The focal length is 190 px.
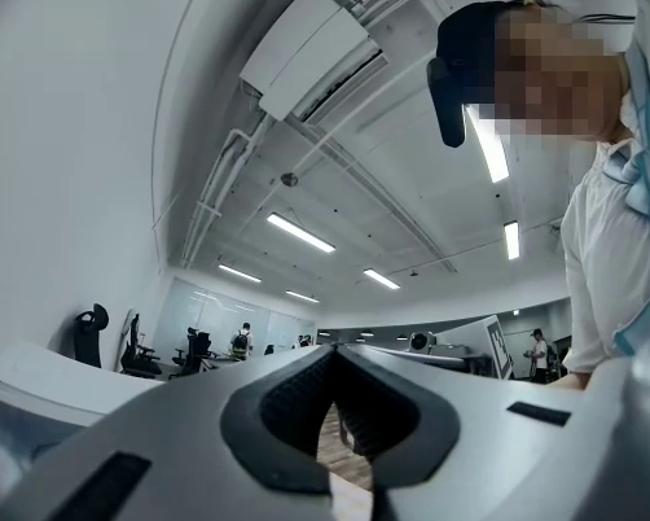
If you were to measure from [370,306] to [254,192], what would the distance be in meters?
4.364

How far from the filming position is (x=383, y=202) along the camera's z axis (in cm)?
293.1

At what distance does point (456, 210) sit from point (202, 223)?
172.35 inches

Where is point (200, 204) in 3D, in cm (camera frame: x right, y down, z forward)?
(-174.2, -77.2, 241.4)

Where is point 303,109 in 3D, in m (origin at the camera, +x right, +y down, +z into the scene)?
(-0.192, -1.276, 1.400)

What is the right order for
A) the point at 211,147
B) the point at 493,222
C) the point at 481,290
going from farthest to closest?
the point at 481,290
the point at 493,222
the point at 211,147

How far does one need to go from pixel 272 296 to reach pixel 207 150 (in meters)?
4.282

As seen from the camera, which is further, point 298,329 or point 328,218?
point 298,329

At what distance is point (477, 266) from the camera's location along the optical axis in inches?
165.78

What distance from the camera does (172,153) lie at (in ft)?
4.584

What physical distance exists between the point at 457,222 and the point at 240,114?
3771mm

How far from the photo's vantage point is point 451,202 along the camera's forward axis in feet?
8.903

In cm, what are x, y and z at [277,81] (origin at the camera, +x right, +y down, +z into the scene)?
(-37.0, -134.2, 113.2)

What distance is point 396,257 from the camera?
4555 mm

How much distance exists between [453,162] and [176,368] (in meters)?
5.999

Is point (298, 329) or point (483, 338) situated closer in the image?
point (483, 338)

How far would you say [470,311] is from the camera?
4.046 meters

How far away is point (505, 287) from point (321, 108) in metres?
5.248

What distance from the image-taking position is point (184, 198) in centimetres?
274.9

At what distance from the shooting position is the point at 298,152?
8.341ft

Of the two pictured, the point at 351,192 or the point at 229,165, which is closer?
the point at 229,165

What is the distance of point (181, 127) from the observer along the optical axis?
1241 mm

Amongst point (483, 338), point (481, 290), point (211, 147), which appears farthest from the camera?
point (481, 290)
